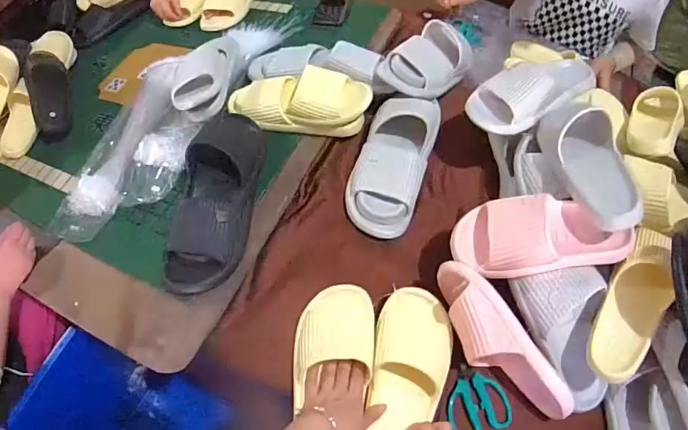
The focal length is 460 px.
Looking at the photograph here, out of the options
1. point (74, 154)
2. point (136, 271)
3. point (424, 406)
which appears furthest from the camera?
point (74, 154)

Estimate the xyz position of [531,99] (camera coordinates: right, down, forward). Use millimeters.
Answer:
(301, -185, 663)

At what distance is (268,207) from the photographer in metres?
0.712

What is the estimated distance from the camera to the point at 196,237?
2.070 ft

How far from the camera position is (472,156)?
30.98 inches

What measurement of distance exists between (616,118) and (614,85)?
0.337m

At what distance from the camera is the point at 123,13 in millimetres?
1070

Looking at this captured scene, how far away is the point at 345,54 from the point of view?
0.804 meters

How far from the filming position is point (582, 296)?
53.9cm

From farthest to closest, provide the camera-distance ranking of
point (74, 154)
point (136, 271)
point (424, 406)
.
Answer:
point (74, 154), point (136, 271), point (424, 406)

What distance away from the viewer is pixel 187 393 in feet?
3.107

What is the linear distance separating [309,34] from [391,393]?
0.782 meters

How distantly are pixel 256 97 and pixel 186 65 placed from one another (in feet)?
0.481

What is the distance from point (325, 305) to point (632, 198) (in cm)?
43.9

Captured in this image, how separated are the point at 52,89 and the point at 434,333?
0.911 m

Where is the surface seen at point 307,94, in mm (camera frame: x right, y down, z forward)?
(-57, -207, 765)

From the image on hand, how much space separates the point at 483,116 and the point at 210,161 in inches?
16.77

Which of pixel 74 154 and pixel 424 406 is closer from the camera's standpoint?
pixel 424 406

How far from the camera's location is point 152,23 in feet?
3.515

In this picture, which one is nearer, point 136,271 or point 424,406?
point 424,406

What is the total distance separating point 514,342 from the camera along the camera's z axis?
517 mm

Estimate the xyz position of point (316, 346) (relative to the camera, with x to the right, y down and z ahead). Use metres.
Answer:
(-0.033, 0.167, 0.566)
